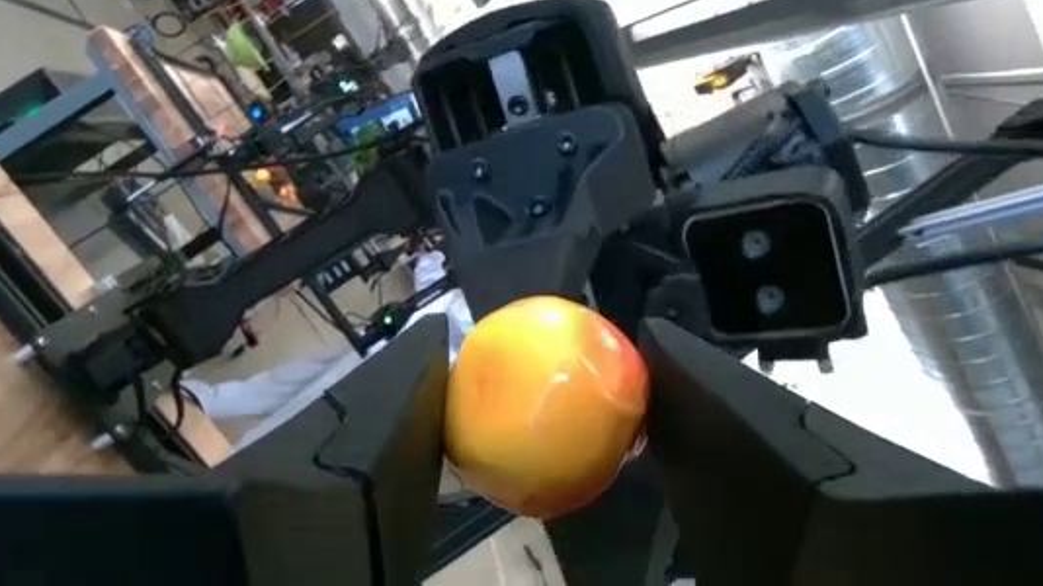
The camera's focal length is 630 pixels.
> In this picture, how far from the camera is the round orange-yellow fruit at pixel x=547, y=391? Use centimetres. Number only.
8.8
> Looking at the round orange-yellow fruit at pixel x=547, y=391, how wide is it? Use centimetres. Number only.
2.8
